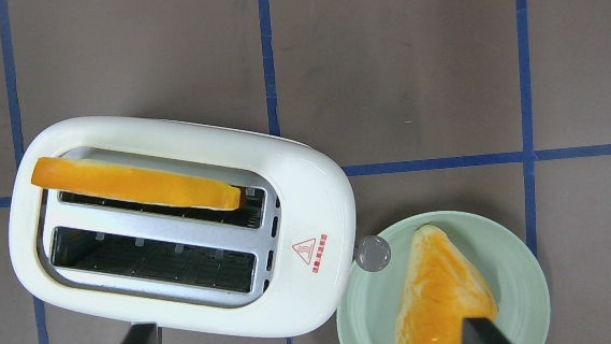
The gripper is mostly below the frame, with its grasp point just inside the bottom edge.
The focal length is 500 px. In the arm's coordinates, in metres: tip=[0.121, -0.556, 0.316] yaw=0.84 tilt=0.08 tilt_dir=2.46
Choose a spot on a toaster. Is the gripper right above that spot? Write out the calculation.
Toaster: pixel (259, 269)
Going straight down, the gripper lands at: (290, 235)
Gap right in the picture ~ -0.020 m
Gap up in the picture ~ -0.021 m
Picture right, in the arm's axes = (cos(yaw), sin(yaw)) = (cos(0.84), sin(0.84)) = (0.667, 0.745)
Picture up, in the arm's axes = (-sin(yaw), cos(yaw)) = (-0.745, 0.667)
Move = gap right * picture right + gap up * picture up = -0.020 * (0.667, 0.745) + (-0.021) * (-0.745, 0.667) = (0.002, -0.029) m
New position = tip + move = (0.121, -0.556) + (0.002, -0.029) = (0.123, -0.585) m
Length of the move = sqrt(0.002**2 + (-0.029)**2) = 0.029 m
Lined up (within 0.02 m)? 0.029 >= 0.02, so no
